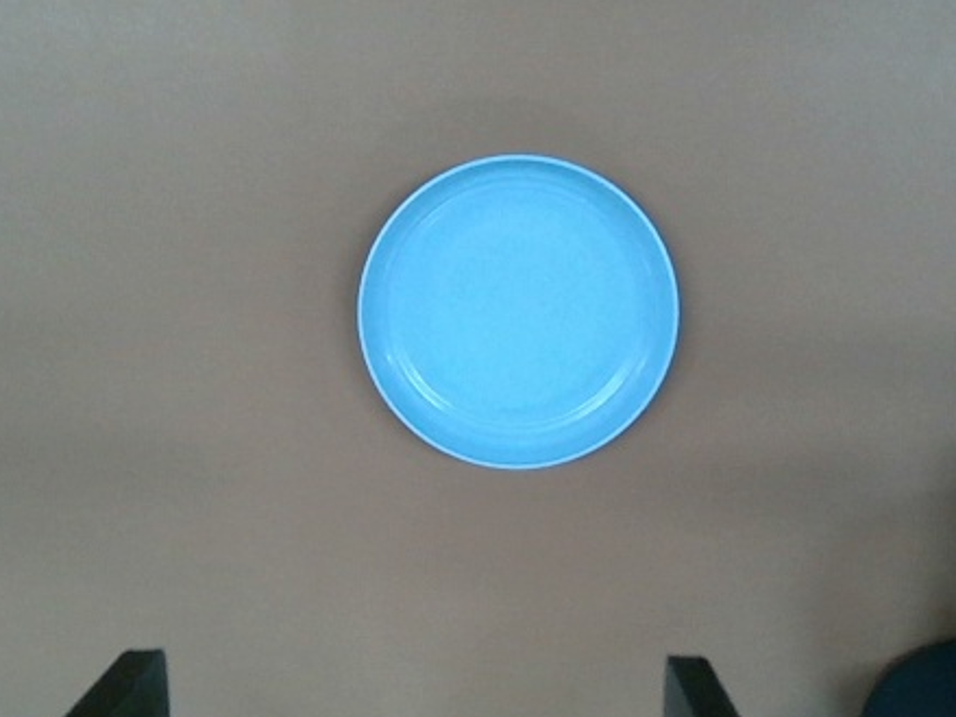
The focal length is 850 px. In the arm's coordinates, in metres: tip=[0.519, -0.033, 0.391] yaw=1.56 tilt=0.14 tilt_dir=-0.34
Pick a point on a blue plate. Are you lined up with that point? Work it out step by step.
Blue plate: at (515, 290)
Going straight down, the gripper lands at: (483, 314)
Error right in the image ~ 0.020 m
Error up in the image ~ 0.015 m
Image right, in the arm's axes = (cos(yaw), sin(yaw)) = (cos(1.56), sin(1.56)) = (0.011, 1.000)
Image up, in the arm's axes = (-sin(yaw), cos(yaw)) = (-1.000, 0.011)
Move = error right * image right + error up * image up = 0.020 * (0.011, 1.000) + 0.015 * (-1.000, 0.011) = (-0.015, 0.020) m
New position = tip + move = (0.519, -0.033) + (-0.015, 0.020) = (0.504, -0.013) m
Length of the move = sqrt((-0.015)**2 + 0.020**2) = 0.025 m
Lined up (within 0.02 m)? 0.025 >= 0.02, so no
